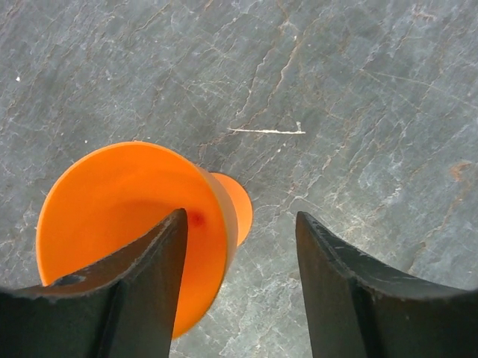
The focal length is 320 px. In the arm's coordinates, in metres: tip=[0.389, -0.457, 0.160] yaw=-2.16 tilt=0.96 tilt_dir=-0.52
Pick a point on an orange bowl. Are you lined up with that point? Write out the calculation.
Orange bowl: at (112, 202)
Going straight down, the gripper lands at: (242, 220)
Error right in the image ≈ -0.065 m
Error up in the image ≈ 0.009 m
Image right, in the arm's axes = (cos(yaw), sin(yaw)) = (cos(-2.16), sin(-2.16)) = (-0.556, -0.831)
Image up, in the arm's axes = (-sin(yaw), cos(yaw)) = (0.831, -0.556)
Move = error right * image right + error up * image up = -0.065 * (-0.556, -0.831) + 0.009 * (0.831, -0.556) = (0.044, 0.049) m
Target = tip + move = (0.389, -0.457) + (0.044, 0.049) = (0.433, -0.408) m
Length of the move = sqrt(0.044^2 + 0.049^2) = 0.066 m
Lined up (within 0.02 m)? 0.066 >= 0.02, so no
